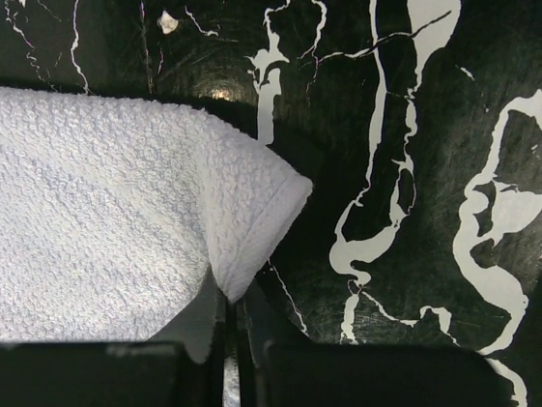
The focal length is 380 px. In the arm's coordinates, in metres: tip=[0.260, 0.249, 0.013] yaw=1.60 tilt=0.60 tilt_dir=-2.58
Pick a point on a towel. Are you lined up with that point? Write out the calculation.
Towel: at (81, 213)
Where the gripper would land if lowered vertically: (235, 271)
Offset right in the image ≈ -0.061 m
Offset up in the image ≈ 0.023 m
Image right, in the arm's axes = (cos(yaw), sin(yaw)) = (cos(1.60), sin(1.60)) = (-0.029, 1.000)
Image up, in the arm's axes = (-sin(yaw), cos(yaw)) = (-1.000, -0.029)
Move = offset right · image right + offset up · image up = -0.061 · (-0.029, 1.000) + 0.023 · (-1.000, -0.029) = (-0.021, -0.062) m
Target = tip + move = (0.260, 0.249) + (-0.021, -0.062) = (0.239, 0.187) m
Distance to move = √((-0.021)² + (-0.062)²) = 0.065 m
Lined up (within 0.02 m)? 0.065 ≥ 0.02, so no
